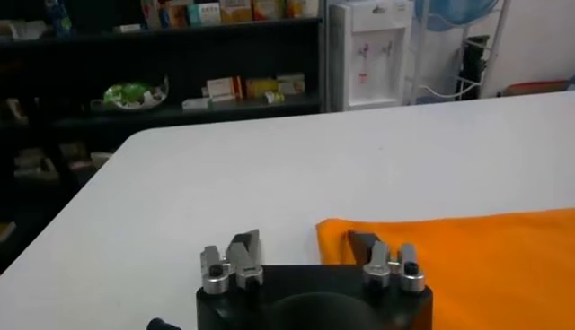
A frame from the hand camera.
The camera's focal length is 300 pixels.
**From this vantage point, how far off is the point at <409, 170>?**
30.3cm.

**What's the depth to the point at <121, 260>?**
22.8cm.

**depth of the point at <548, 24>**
167.9cm.

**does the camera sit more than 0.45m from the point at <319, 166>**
No.

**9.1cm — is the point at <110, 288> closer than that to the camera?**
No.

